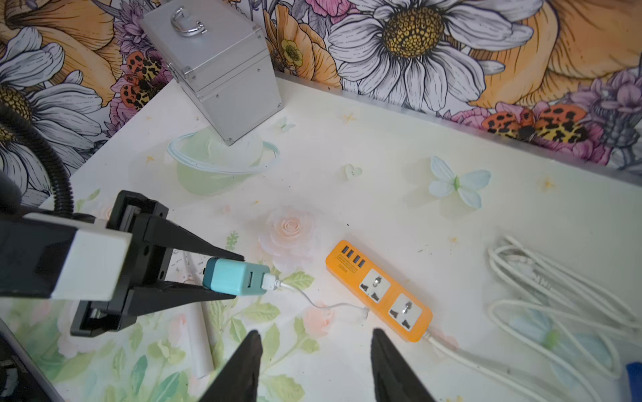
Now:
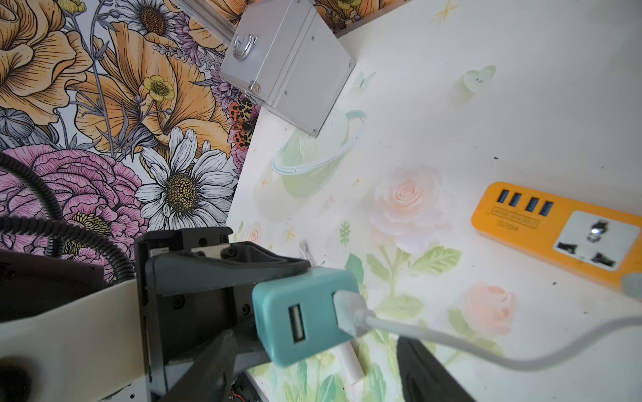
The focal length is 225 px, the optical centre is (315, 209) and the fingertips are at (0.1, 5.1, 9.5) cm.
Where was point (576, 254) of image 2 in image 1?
[366, 291]
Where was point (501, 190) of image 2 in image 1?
[345, 246]
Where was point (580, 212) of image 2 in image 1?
[373, 270]
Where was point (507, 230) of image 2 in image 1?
[341, 270]
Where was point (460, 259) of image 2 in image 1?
[312, 283]
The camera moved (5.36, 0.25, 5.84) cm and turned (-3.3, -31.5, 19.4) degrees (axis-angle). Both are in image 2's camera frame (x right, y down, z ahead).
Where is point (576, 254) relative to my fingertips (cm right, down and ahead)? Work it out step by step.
Same point in image 1: (366, 291)
Lens distortion: small, but non-square pixels can throw off triangulation
Estimated depth: about 17.8 cm
Right of the camera: about 20.7 cm
Down from the camera: about 3.2 cm
Offset = (right, down, depth) - fingertips = (20.7, 3.2, 17.8) - (0.1, 5.1, 9.5) = (20.6, -1.9, 8.3) cm
If I closed now, would that point be between the fingertips? no
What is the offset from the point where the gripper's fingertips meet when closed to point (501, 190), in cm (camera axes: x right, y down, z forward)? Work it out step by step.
Same point in image 1: (345, 246)
Lens distortion: small, but non-square pixels can throw off triangulation
Estimated depth: about 21.9 cm
Right of the camera = (x - centre x) * depth / focal length = (501 - 315) * 21.9 / 225 = 18.1 cm
Down from the camera = (y - centre y) * depth / focal length = (190 - 209) * 21.9 / 225 = -1.8 cm
Offset = (right, down, depth) - fingertips = (18.1, -1.8, 21.9) - (0.1, 5.1, 9.5) = (18.0, -6.9, 12.4) cm
If I closed now, would that point be between the fingertips? no
